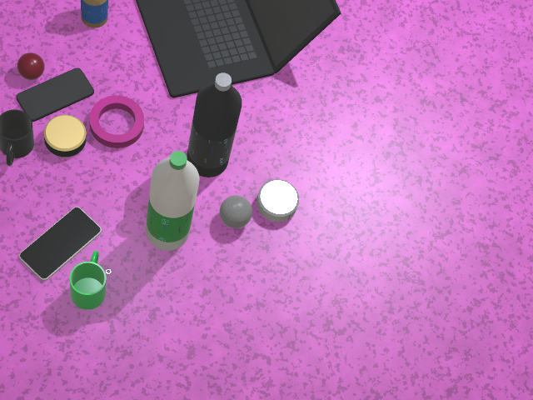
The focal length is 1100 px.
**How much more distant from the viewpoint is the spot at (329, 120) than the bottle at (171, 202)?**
0.38 meters.

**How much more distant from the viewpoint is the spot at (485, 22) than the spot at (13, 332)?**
0.48 meters.

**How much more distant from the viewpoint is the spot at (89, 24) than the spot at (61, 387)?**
0.35 meters.

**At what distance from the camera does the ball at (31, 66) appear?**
2.28 meters.

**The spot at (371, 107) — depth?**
2.42 meters.

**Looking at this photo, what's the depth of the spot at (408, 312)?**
2.22 meters.

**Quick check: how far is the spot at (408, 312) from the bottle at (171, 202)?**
0.55 meters.

